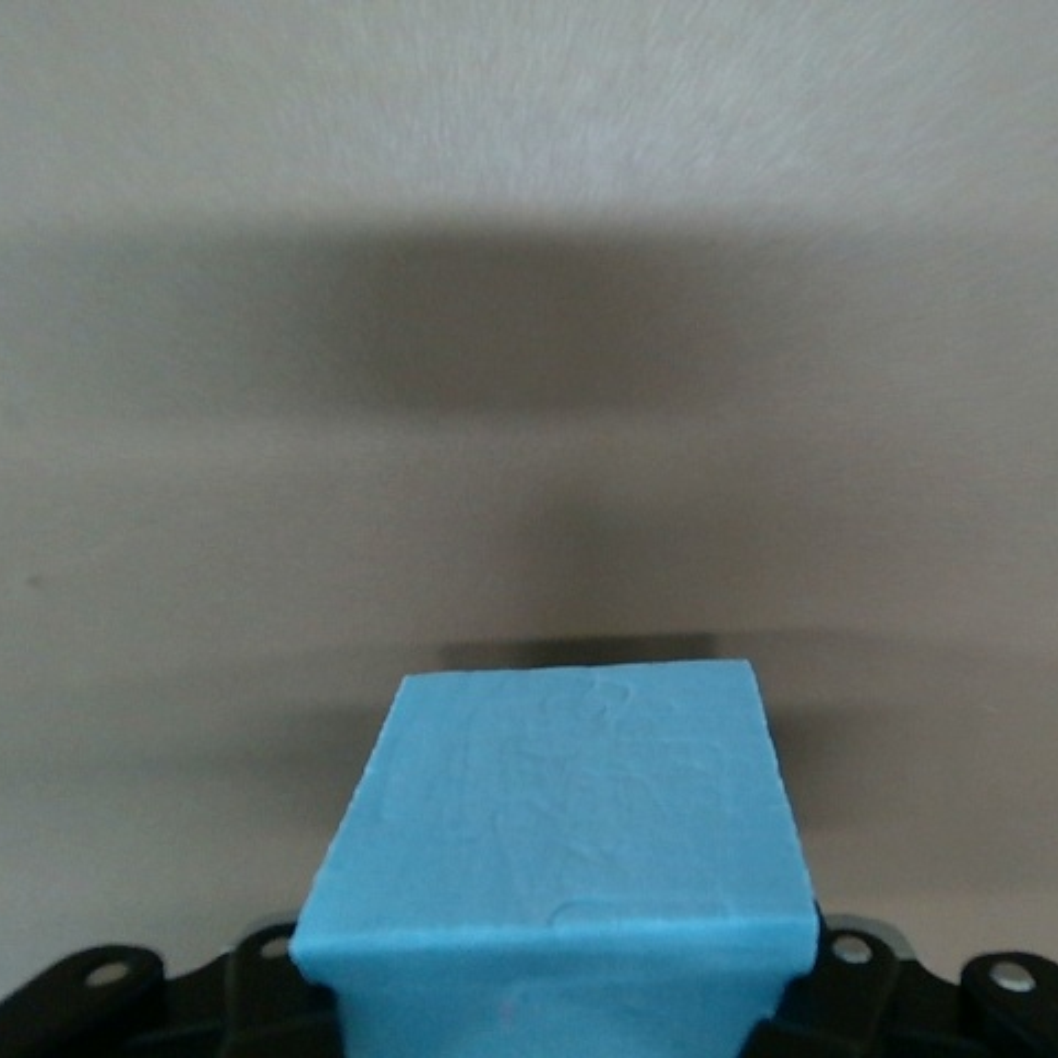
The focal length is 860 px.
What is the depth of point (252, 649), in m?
0.169
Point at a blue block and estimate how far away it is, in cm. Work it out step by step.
Position in the image: (563, 876)
Endpoints: (325, 859), (803, 859)
Size in pixels = 803 - 325 = 478 px
Real size: about 6.1 cm
Distance from the camera = focal length * real size / size in pixels = 860 * 6.1 / 478 = 11.0 cm
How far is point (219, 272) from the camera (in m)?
0.140
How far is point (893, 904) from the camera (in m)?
0.206
